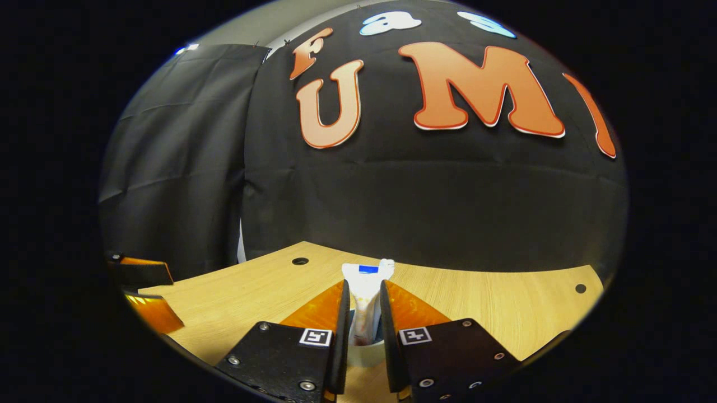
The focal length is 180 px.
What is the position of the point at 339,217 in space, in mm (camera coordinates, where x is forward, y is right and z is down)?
(545, -67, 39)

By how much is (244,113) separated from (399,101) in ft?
2.233

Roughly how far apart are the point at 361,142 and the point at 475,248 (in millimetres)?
412

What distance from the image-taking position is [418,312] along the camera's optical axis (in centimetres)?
8.9

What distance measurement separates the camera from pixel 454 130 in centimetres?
30.4

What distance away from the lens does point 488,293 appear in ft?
0.862

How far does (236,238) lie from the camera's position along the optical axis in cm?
61.7

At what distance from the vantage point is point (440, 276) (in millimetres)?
372

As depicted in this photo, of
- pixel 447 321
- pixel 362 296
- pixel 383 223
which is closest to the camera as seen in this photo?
pixel 447 321

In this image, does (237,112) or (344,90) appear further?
(237,112)

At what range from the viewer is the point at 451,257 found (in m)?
0.385

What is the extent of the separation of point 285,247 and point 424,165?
1.935ft

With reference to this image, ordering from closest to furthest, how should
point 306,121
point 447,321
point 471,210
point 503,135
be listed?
point 447,321, point 503,135, point 471,210, point 306,121

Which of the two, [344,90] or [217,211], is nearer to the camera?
[344,90]

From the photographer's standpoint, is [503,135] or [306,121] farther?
[306,121]

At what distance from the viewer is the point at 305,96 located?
497mm

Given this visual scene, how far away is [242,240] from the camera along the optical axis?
631 millimetres

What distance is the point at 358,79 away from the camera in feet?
1.226

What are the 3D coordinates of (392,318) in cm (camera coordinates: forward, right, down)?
(8.5, 1.8, 7.5)

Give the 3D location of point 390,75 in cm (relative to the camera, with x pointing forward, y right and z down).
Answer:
(32.6, 7.2, -36.9)

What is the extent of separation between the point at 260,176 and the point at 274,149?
126 millimetres

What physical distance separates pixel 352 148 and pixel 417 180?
198mm

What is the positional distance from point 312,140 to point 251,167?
296 mm
